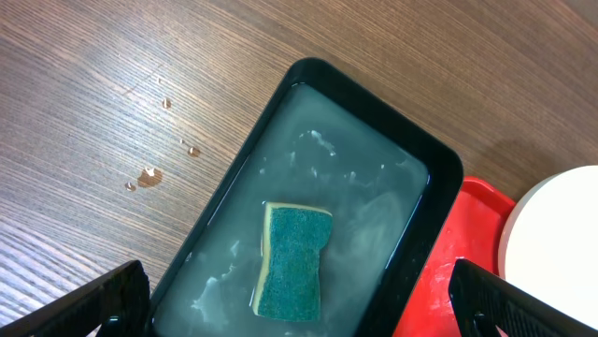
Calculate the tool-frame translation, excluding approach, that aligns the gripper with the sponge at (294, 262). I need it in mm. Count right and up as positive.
-3, -105

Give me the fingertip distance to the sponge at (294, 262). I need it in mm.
158

